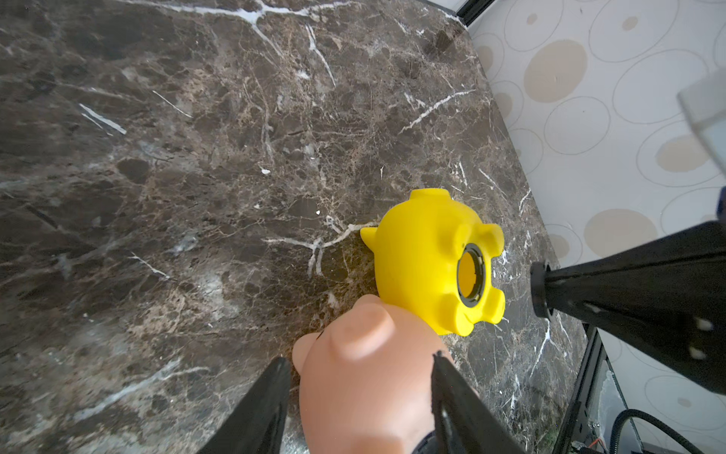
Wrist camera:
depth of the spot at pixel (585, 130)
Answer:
about 507 mm
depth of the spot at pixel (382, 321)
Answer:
about 148 mm
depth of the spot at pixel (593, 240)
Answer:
about 543 mm
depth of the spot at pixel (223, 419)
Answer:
about 166 mm
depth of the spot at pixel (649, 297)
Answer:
about 119 mm
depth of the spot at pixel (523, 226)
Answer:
about 482 mm
